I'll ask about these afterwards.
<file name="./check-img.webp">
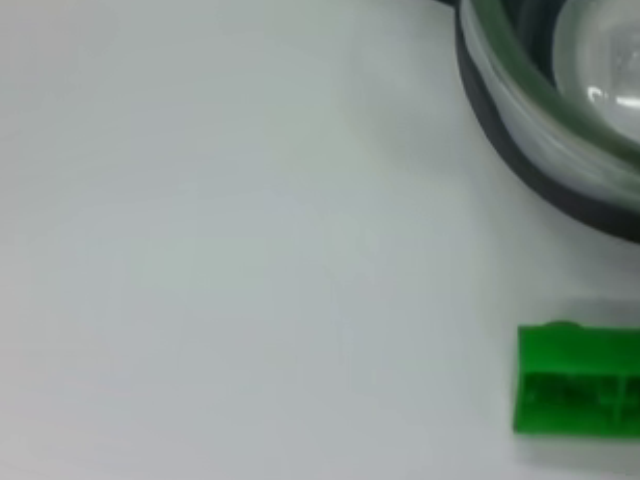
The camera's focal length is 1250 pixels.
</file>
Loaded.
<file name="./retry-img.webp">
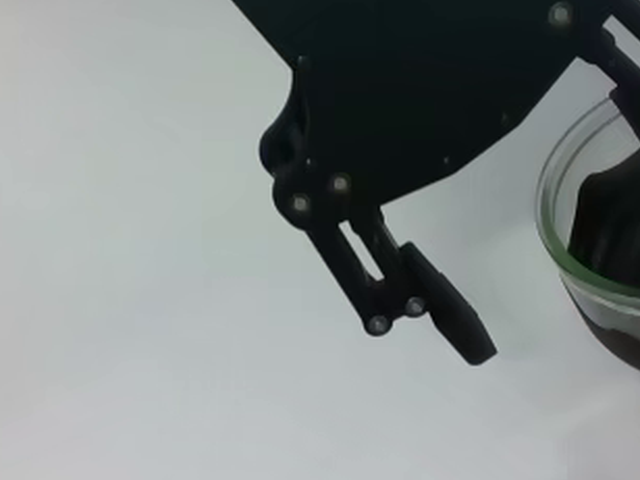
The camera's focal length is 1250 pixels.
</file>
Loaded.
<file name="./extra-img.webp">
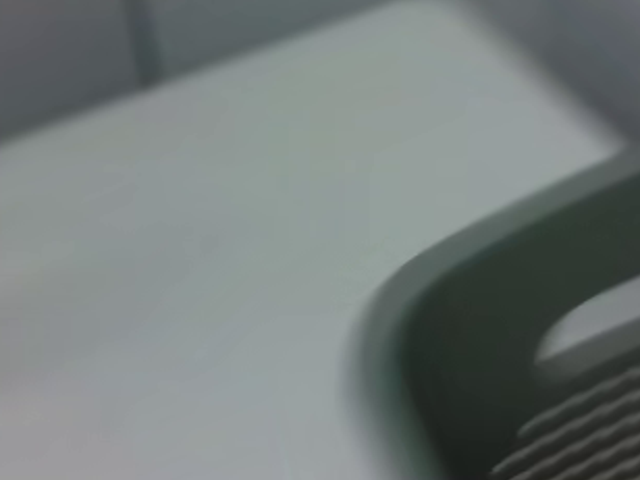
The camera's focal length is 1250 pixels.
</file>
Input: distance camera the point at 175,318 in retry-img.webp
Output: 431 millimeters.
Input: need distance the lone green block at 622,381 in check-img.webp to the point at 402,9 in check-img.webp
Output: I'd say 77 millimeters.
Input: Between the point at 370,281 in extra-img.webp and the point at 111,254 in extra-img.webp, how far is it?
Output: About 132 millimeters.
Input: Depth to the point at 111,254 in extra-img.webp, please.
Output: It's roughly 622 millimeters from the lens.
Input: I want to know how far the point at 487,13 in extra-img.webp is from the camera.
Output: About 842 millimeters.
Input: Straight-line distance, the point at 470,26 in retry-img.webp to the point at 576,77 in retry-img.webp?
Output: Just about 165 millimeters.
